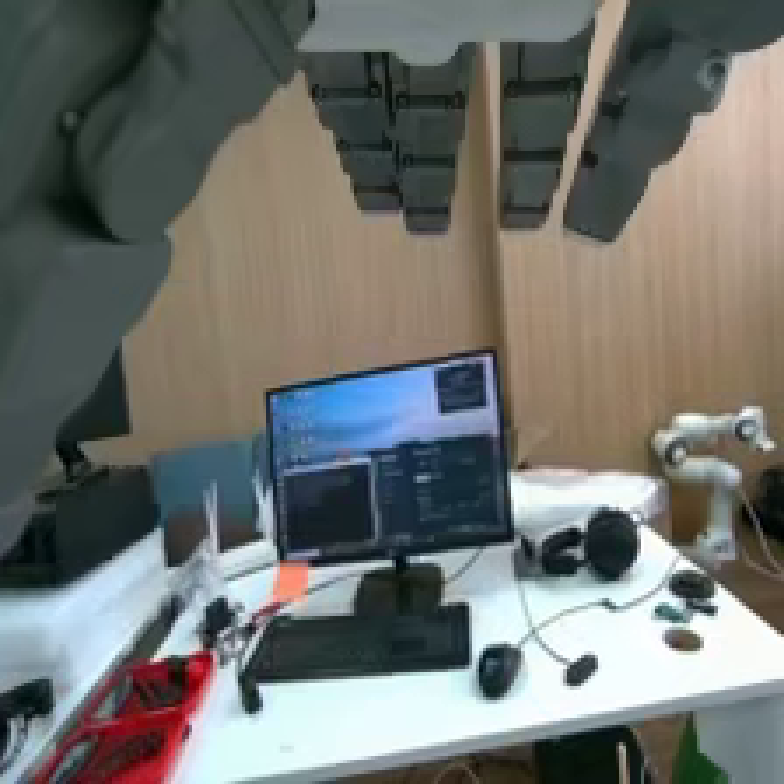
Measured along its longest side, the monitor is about 54 cm.
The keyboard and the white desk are 65 cm apart.
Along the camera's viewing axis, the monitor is 108 cm out.
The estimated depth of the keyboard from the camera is 94 cm.
